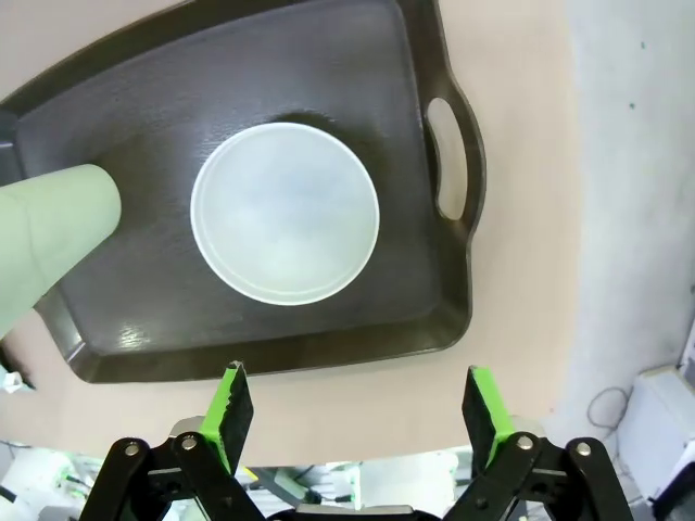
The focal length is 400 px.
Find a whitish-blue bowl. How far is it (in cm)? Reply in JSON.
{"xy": [285, 213], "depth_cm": 27.4}
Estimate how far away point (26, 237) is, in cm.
16.4
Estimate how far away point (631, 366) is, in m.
1.48
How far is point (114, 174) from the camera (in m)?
0.27
